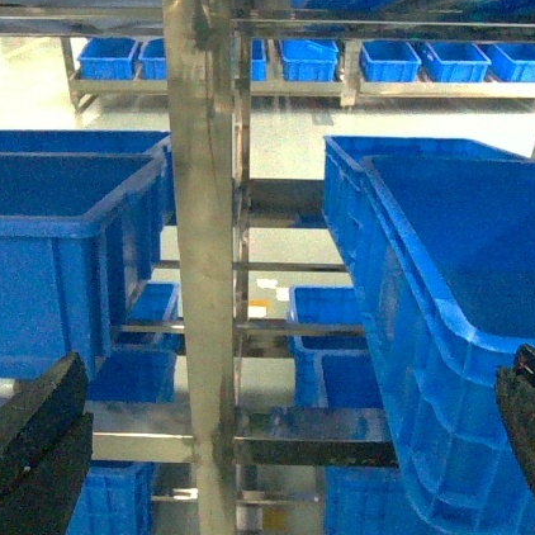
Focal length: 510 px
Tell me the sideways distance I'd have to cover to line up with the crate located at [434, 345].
11.2 cm to the right
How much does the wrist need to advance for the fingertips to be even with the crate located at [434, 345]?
18.2 cm
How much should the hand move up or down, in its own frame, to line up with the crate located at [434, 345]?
16.2 cm down
